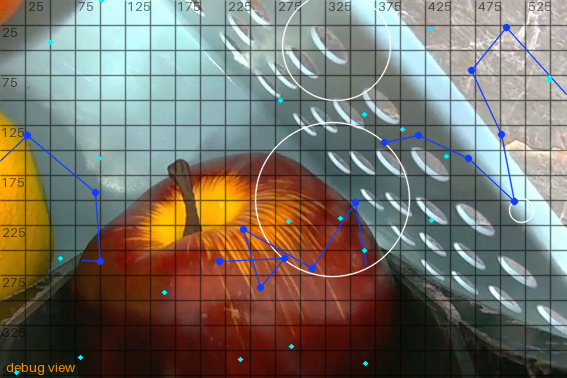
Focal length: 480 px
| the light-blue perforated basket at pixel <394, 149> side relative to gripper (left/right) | Right. |
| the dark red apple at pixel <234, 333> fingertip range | 2.7 inches. |
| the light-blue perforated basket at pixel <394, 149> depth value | 4.1 inches. |
